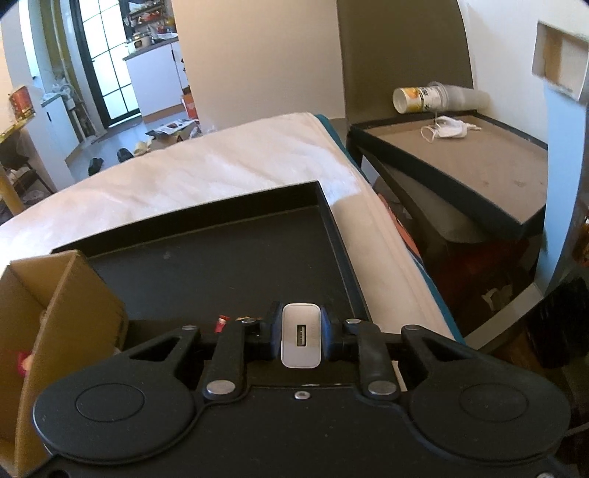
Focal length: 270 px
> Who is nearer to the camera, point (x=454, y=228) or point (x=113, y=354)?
Point (x=113, y=354) is in front.
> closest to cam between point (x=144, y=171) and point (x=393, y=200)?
point (x=393, y=200)
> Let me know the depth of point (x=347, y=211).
About 282 mm from the camera.
